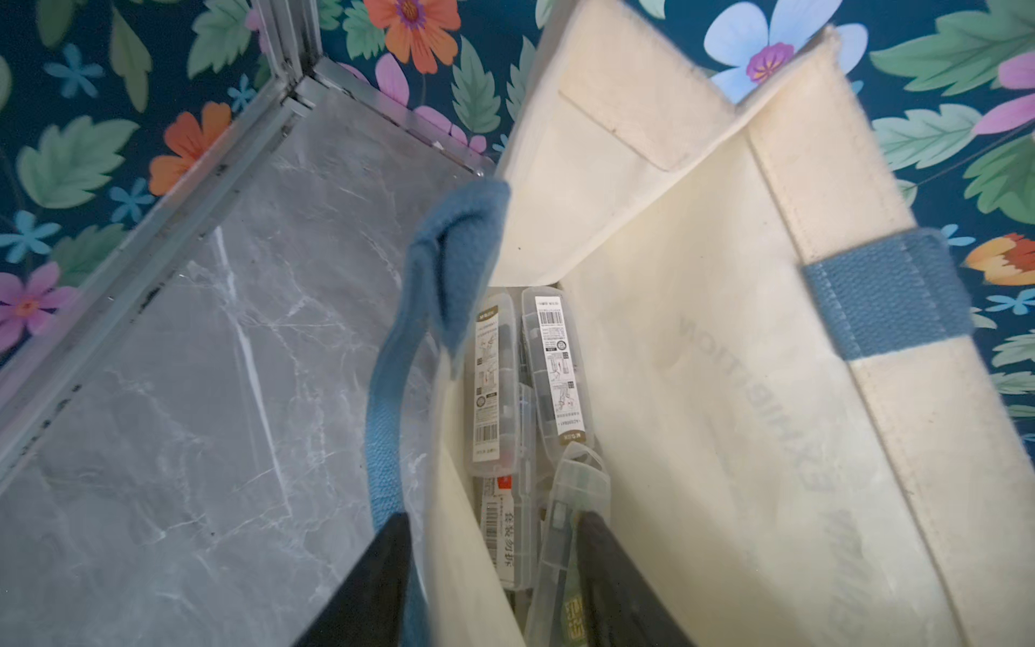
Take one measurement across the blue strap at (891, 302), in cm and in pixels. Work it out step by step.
Real size: about 3.7 cm
Edge pixels: (872, 242), (907, 348)
Size in the image = sqrt((907 - 872)^2 + (348 - 242)^2) = 112 px
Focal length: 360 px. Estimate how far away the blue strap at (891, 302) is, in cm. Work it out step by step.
Depth = focal length * real size / size in the image = 360 * 3.7 / 112 = 11.9 cm
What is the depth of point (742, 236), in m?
0.156
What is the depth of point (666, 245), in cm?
19.2
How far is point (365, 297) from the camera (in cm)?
29.6
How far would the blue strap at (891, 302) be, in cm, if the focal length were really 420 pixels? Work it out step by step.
Depth = focal length * real size / size in the image = 420 * 3.7 / 112 = 13.9 cm
